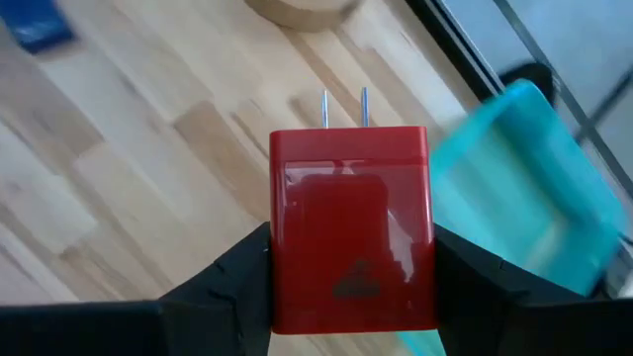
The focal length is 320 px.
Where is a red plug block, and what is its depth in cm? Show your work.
Location: (354, 253)
Edges: (349, 129), (355, 331)
Size in the image = sqrt((355 - 349)^2 + (331 - 129)^2) = 202 px
Real size ≈ 5.3 cm
Distance = focal length * real size / size in the image = 320 * 5.3 / 202 = 8.4 cm
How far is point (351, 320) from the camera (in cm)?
8.2
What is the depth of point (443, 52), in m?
0.357
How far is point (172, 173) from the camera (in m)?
0.260
